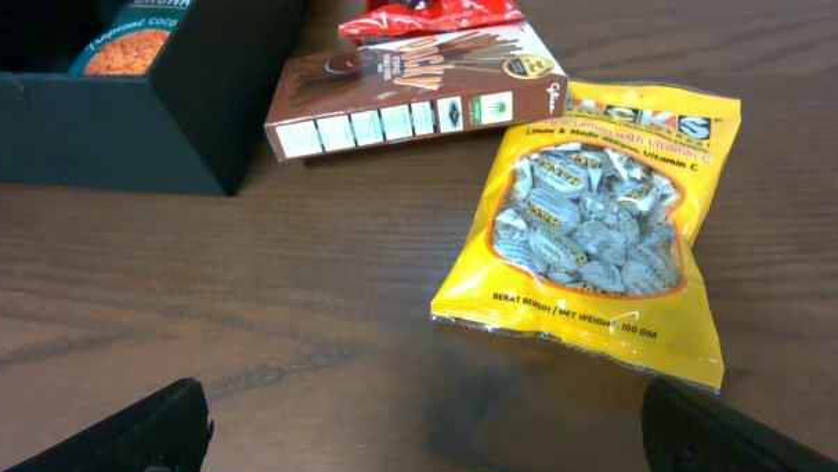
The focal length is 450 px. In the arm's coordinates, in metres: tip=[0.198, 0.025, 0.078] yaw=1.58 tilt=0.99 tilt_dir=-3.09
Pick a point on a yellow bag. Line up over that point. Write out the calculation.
Yellow bag: pixel (577, 274)
Going straight down, the gripper lands at: (434, 463)
Offset right in the image ≈ 0.059 m
Offset up in the image ≈ 0.064 m
Image right, in the arm's axes = (cos(yaw), sin(yaw)) = (cos(1.58), sin(1.58)) = (-0.009, 1.000)
Image up, in the arm's axes = (-sin(yaw), cos(yaw)) = (-1.000, -0.009)
Move = offset right × image right + offset up × image up = 0.059 × (-0.009, 1.000) + 0.064 × (-1.000, -0.009) = (-0.065, 0.058) m
Target = tip + move = (0.198, 0.025) + (-0.065, 0.058) = (0.133, 0.083) m
Distance to move = √((-0.065)² + 0.058²) = 0.087 m
Lined up before moving (within 0.02 m)? 0.087 ≥ 0.02, so no
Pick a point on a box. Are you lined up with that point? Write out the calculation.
Box: pixel (414, 89)
Going straight down, the gripper lands at: (434, 463)
Offset right in the image ≈ -0.006 m
Offset up in the image ≈ 0.159 m
Image right, in the arm's axes = (cos(yaw), sin(yaw)) = (cos(1.58), sin(1.58)) = (-0.009, 1.000)
Image up, in the arm's axes = (-sin(yaw), cos(yaw)) = (-1.000, -0.009)
Move = offset right × image right + offset up × image up = -0.006 × (-0.009, 1.000) + 0.159 × (-1.000, -0.009) = (-0.159, -0.007) m
Target = tip + move = (0.198, 0.025) + (-0.159, -0.007) = (0.039, 0.018) m
Distance to move = √((-0.159)² + (-0.007)²) = 0.159 m
Lined up (within 0.02 m)? 0.159 ≥ 0.02, so no
